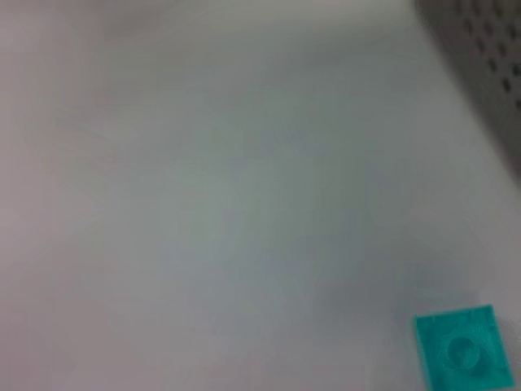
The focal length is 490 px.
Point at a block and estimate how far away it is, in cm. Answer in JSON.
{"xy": [460, 345], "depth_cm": 20.5}
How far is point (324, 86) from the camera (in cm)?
25.6
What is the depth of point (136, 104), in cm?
26.4
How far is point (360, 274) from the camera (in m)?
0.223
